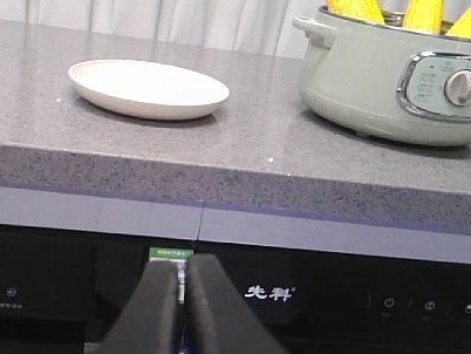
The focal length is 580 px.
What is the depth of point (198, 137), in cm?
62.8
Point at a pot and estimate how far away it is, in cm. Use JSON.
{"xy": [390, 81], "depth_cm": 65.3}
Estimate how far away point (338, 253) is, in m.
0.615
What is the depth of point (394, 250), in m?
0.615
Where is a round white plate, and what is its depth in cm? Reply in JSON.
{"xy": [145, 89], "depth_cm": 75.4}
